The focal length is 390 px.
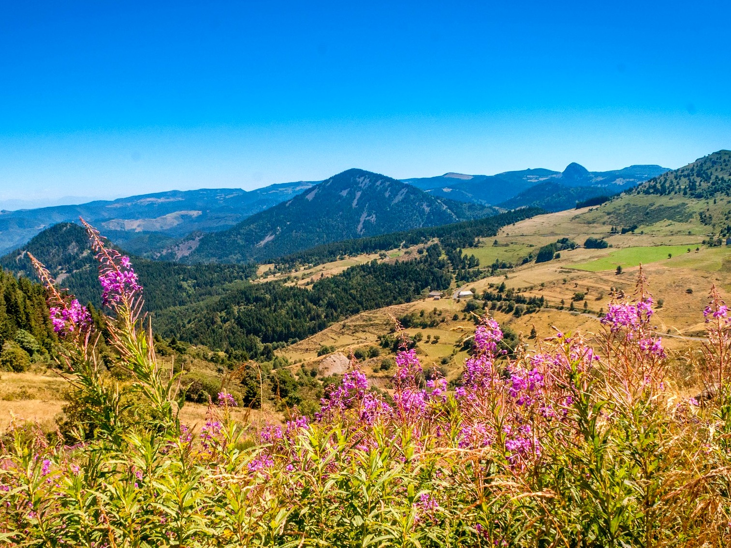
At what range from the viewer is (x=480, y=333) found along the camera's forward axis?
5.38m

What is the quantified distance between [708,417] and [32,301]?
83.1 m

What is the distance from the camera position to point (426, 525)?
12.3 ft

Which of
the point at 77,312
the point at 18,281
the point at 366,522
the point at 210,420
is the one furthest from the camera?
the point at 18,281

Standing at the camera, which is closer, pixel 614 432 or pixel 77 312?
pixel 614 432

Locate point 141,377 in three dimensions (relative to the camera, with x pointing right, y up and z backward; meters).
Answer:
(-2.24, -1.04, -3.82)

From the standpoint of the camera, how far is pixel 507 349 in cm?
559

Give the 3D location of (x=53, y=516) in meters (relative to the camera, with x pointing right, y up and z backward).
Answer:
(-2.65, -2.06, -3.21)

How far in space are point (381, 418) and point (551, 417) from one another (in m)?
1.80

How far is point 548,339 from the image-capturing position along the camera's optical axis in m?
3.52

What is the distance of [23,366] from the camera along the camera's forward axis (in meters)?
42.3

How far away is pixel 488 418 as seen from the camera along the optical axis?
142 inches

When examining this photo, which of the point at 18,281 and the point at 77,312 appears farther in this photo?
the point at 18,281

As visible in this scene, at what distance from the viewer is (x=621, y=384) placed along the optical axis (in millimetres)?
3483

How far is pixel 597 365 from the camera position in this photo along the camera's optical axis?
4078mm

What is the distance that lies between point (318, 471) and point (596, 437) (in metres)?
2.22

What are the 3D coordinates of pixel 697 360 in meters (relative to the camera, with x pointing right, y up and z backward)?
(4.58, -1.20, -5.44)

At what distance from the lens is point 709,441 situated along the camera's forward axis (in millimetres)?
3566

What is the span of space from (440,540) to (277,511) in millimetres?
1444

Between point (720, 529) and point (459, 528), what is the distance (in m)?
1.91

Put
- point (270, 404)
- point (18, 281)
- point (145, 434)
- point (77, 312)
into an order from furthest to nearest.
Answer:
point (18, 281)
point (270, 404)
point (77, 312)
point (145, 434)

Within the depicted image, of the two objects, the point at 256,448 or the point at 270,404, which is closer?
the point at 256,448

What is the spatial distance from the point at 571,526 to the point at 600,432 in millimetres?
1091
